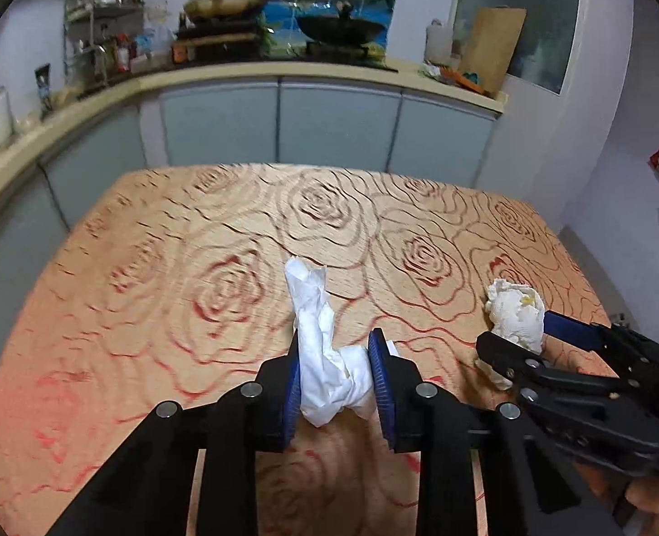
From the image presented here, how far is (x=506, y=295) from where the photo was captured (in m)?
0.185

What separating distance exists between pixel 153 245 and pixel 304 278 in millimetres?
186

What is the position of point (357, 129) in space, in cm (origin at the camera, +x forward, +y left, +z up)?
(77.8, -8.3, 42.4)

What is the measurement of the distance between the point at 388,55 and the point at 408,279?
1.307 m

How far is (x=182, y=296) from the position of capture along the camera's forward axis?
0.626 ft

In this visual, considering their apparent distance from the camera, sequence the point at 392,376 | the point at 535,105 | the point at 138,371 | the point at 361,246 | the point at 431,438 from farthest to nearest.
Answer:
1. the point at 535,105
2. the point at 361,246
3. the point at 138,371
4. the point at 392,376
5. the point at 431,438

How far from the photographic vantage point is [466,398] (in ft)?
0.506

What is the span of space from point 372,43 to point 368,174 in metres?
1.104

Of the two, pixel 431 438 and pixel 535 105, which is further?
pixel 535 105

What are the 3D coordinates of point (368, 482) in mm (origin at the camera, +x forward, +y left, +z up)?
(117, -21, -115)

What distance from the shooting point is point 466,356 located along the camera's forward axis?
6.97 inches

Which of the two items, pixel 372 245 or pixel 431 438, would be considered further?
pixel 372 245

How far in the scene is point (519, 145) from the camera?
68.8 centimetres

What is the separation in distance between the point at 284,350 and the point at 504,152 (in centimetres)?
97.9

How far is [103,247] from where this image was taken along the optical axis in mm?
216

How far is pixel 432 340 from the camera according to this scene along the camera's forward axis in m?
0.185

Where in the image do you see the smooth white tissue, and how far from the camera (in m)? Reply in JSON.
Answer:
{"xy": [324, 363], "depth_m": 0.108}

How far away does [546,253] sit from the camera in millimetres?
282
